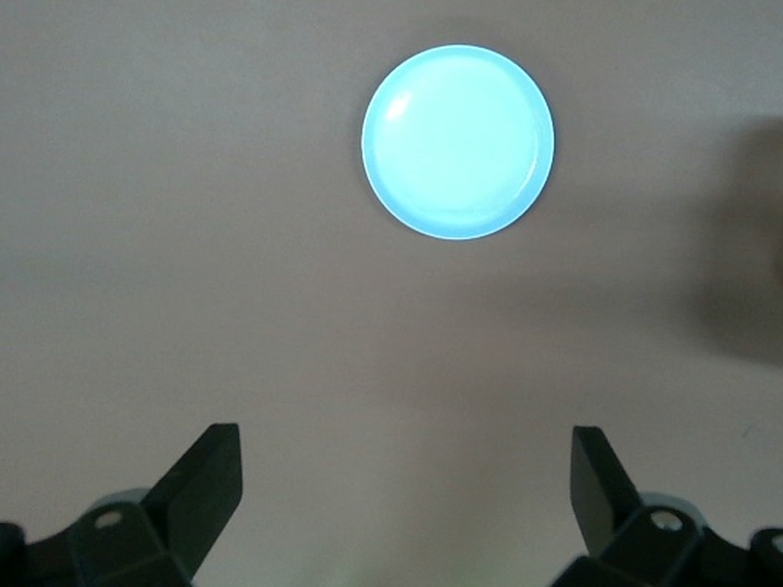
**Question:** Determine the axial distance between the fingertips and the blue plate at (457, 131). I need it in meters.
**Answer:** 0.405

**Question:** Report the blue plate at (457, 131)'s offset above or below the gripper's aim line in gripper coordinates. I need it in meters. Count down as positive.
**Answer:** -0.140

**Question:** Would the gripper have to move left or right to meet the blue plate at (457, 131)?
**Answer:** right

